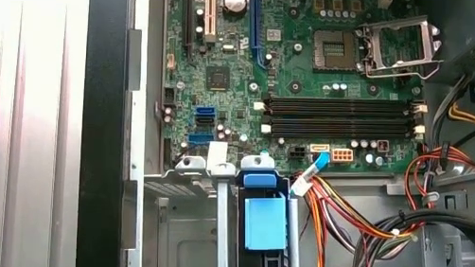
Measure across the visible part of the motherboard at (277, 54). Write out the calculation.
Real size ≈ 23.8 cm
Edges: (165, 53), (419, 57)
Size in the image = √((419 − 165)² + (57 − 53)²) = 254 px
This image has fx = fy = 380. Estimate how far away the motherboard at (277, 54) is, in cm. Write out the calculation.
Distance from the camera = focal length × real size ÷ size in the image = 380 × 23.8 ÷ 254 = 35.6 cm
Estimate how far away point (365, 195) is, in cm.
35.7
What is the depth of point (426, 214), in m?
0.30
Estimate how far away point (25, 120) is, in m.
0.34
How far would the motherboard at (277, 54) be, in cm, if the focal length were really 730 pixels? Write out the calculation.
Distance from the camera = focal length × real size ÷ size in the image = 730 × 23.8 ÷ 254 = 68.4 cm
